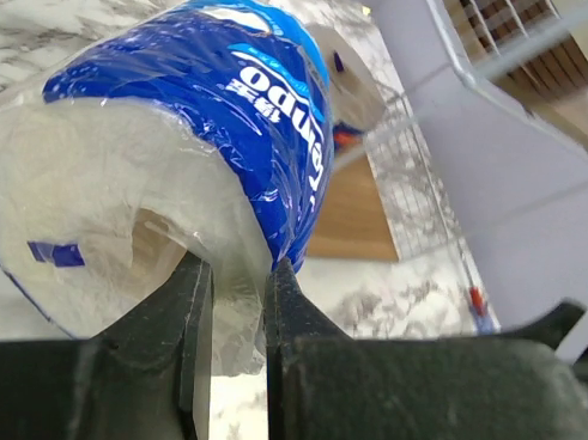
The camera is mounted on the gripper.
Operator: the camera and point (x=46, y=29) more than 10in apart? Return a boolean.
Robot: true
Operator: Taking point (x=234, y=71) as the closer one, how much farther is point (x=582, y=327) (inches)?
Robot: 21.8in
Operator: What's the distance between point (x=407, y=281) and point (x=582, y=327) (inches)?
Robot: 11.4in
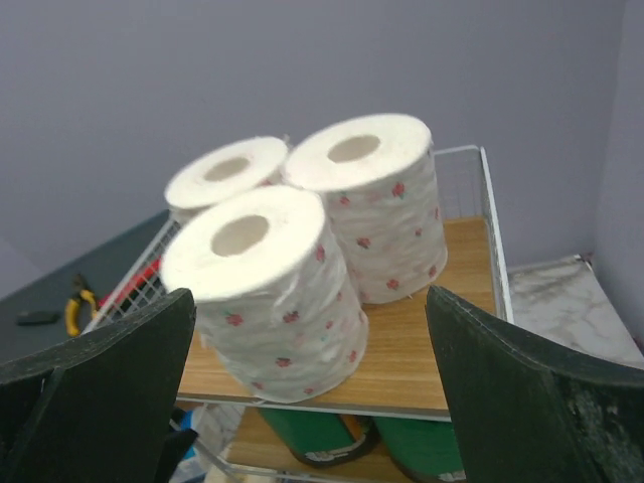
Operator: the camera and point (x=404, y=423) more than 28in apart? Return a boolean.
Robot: false
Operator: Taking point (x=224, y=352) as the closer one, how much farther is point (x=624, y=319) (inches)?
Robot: 16.6in
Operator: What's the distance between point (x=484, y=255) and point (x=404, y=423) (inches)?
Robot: 5.9in
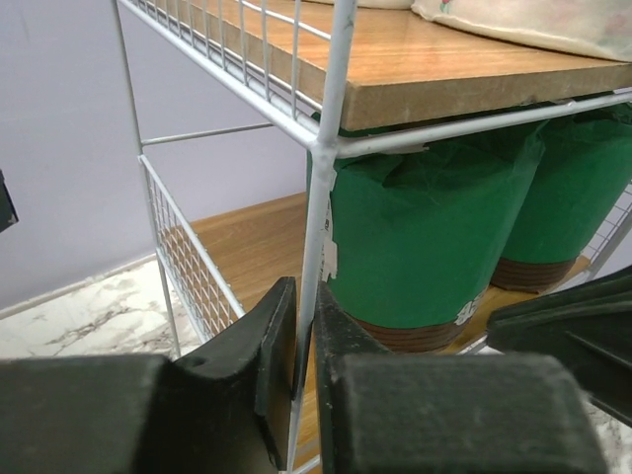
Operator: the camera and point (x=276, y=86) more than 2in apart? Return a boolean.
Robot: true
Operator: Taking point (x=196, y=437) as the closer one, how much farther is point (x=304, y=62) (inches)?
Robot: 1.1in
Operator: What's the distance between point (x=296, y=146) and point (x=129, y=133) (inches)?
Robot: 12.3in
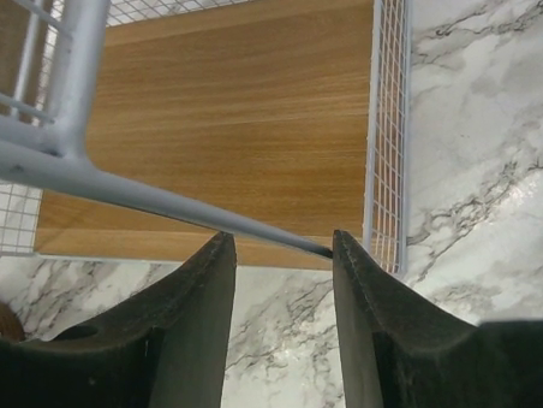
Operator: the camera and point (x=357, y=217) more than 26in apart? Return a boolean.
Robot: false
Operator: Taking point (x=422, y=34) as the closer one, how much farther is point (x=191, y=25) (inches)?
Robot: 2.8in
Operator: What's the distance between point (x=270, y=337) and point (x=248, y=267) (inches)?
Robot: 1.9in
